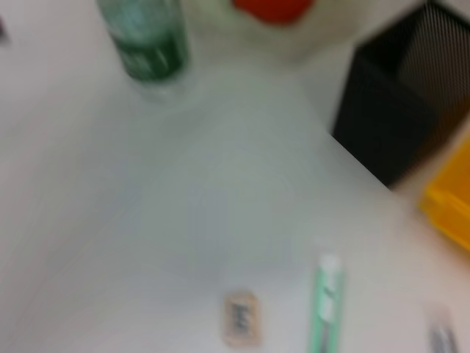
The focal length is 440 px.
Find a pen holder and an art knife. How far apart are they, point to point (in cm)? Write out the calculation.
Pen holder: at (396, 118), depth ≈ 29.1 cm
Art knife: at (323, 301), depth ≈ 31.4 cm
Difference in the image plane ≈ 13.3 cm
Depth difference = 31.4 − 29.1 = 2.3 cm
Straight-line distance = √(difference in the image plane² + depth difference²) = √(13.3² + 2.3²) = 13.5 cm
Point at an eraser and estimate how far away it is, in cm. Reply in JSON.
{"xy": [241, 318], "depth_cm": 31.0}
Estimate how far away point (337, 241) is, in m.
0.331
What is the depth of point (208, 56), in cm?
40.9
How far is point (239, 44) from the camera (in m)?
0.413
